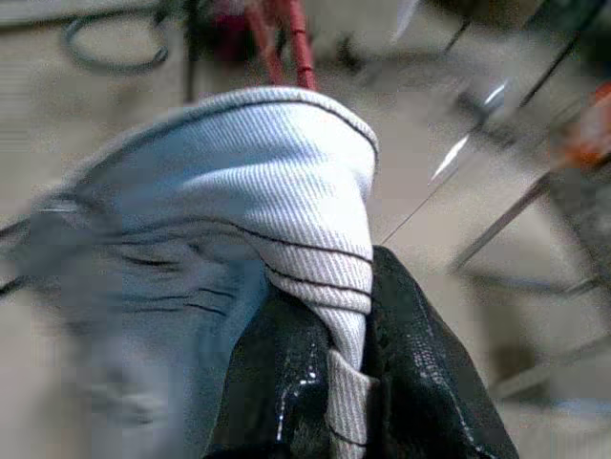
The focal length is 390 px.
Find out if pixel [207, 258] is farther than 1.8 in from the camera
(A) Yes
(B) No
(A)
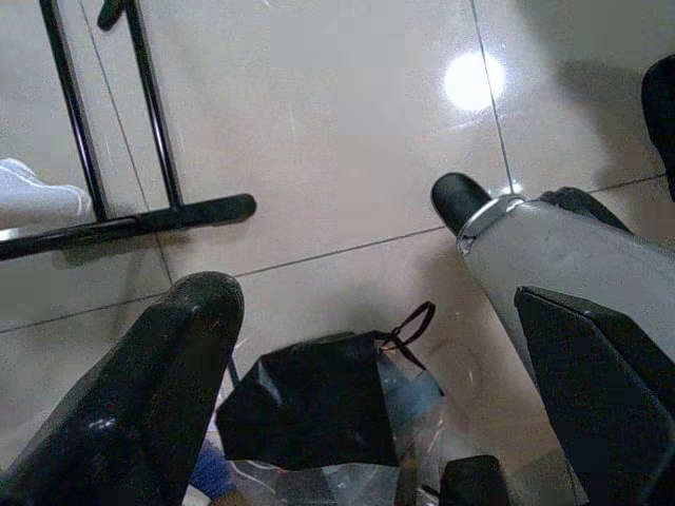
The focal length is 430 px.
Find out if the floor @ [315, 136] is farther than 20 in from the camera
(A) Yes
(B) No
(A)
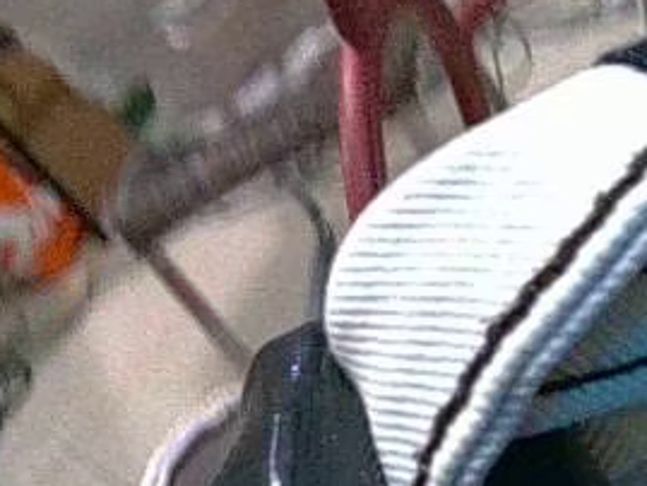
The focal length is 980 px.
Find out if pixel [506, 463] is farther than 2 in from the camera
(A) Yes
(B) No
(A)
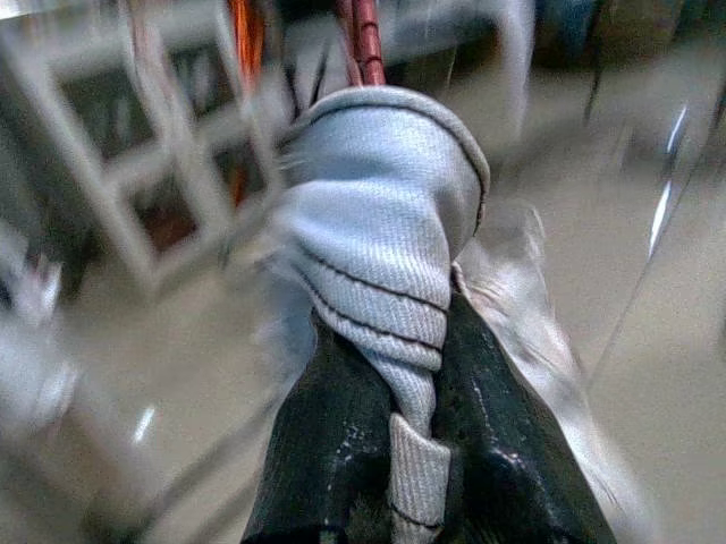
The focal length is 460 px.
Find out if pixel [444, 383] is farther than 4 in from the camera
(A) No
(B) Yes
(A)
